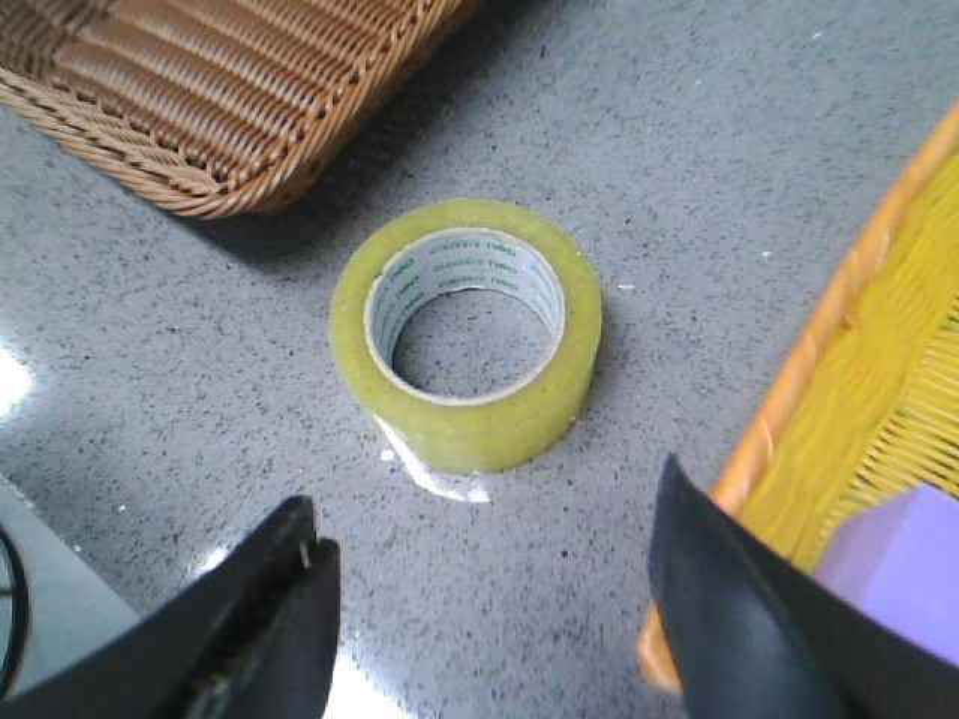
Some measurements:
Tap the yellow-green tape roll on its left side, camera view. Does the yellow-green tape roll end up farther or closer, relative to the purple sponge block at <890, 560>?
closer
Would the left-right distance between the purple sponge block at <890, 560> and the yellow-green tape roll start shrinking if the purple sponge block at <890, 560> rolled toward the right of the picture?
no
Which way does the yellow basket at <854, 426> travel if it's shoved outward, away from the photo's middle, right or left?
right
